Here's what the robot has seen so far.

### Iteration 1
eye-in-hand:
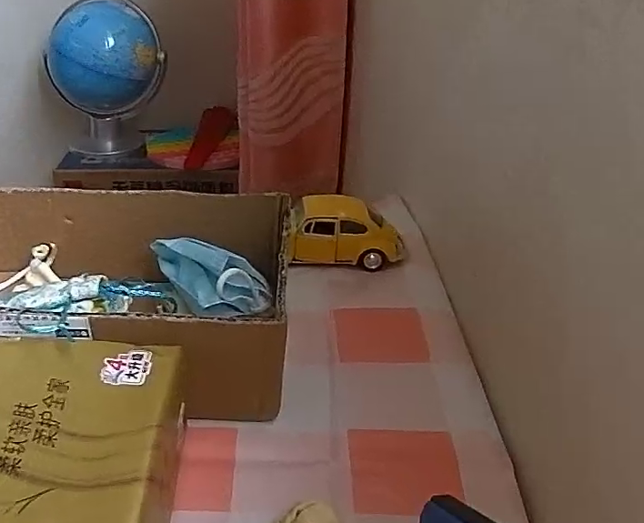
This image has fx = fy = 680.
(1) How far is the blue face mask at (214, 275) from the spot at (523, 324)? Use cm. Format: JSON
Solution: {"answer_cm": 16}
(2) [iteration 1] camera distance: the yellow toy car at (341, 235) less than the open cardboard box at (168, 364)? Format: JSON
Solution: {"answer": false}

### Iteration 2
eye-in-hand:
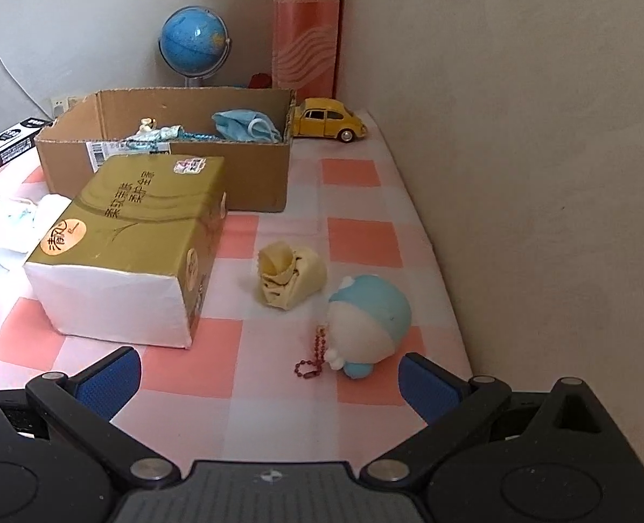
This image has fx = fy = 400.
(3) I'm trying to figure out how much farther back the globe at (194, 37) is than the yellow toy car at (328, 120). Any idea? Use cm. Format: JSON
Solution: {"answer_cm": 49}
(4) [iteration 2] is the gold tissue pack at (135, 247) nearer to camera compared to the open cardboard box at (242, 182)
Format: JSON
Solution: {"answer": true}
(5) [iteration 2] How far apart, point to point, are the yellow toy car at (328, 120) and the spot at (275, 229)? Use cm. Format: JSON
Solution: {"answer_cm": 20}
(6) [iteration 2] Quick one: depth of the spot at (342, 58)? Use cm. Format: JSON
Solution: {"answer_cm": 82}
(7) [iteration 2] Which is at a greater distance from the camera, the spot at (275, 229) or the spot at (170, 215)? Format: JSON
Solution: {"answer": "spot at (275, 229)"}
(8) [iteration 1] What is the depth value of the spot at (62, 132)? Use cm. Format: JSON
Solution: {"answer_cm": 129}
